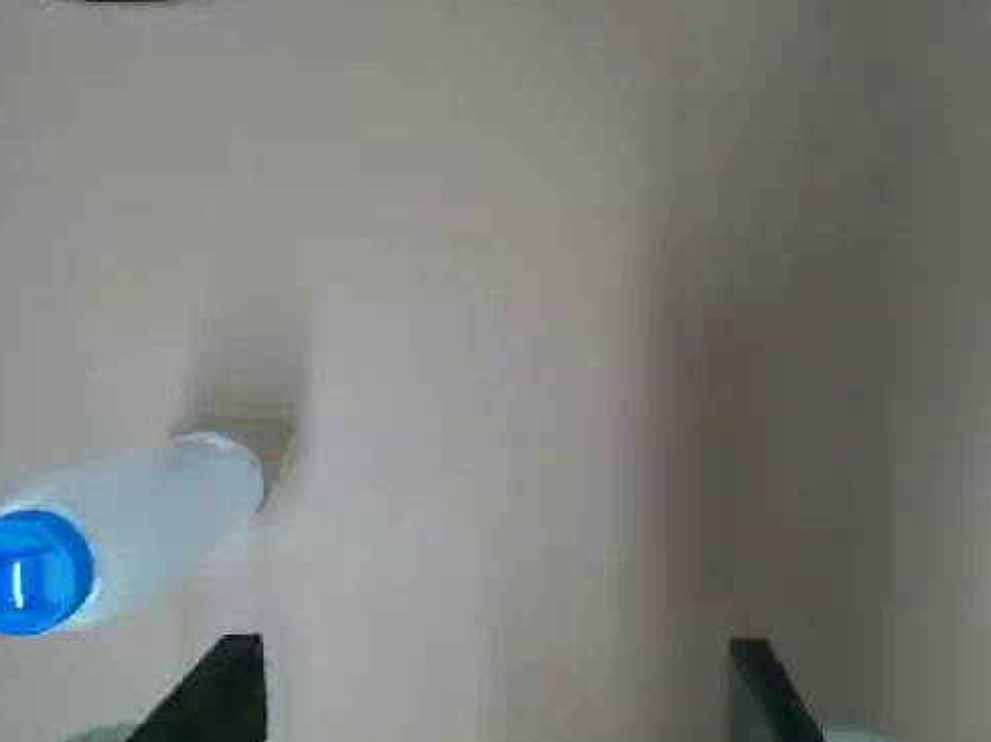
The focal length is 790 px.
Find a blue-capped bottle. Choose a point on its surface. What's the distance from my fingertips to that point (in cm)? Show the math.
Where the fingertips would meet: pixel (500, 649), depth: about 15.6 cm
Blue-capped bottle: pixel (100, 536), depth: about 42.4 cm
Forward = object depth - fingertip depth = 42.4 - 15.6 = 26.8 cm
Right of the fingertips: about -23.2 cm
Down from the fingertips: about 2.6 cm
Total distance = sqrt(forward^2 + right^2 + down^2) = sqrt(26.8^2 + (-23.2)^2 + 2.6^2) = 35.5 cm
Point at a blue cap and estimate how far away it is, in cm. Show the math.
Position in the image: (23, 570)
Opposite edges: (11, 513), (11, 633)
Size in the image = 633 - 513 = 120 px
Actual size: about 6.0 cm
Depth = focal length * actual size / size in the image = 790 * 6.0 / 120 = 39.5 cm
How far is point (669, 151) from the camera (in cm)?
62.4
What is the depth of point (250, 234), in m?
0.617
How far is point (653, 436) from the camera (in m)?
0.638
